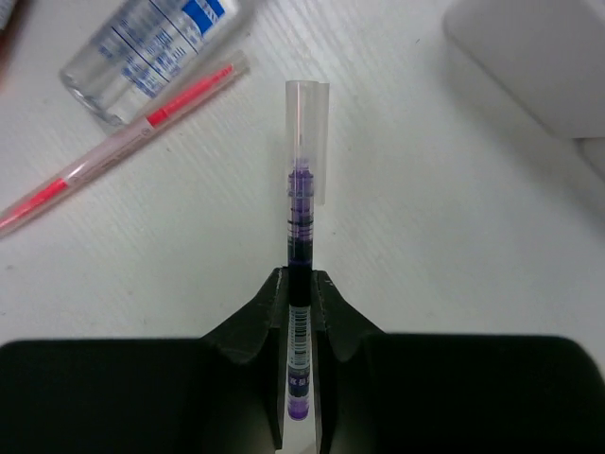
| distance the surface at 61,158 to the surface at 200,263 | 8 cm |
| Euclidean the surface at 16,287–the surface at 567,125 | 28 cm |
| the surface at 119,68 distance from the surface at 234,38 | 5 cm |
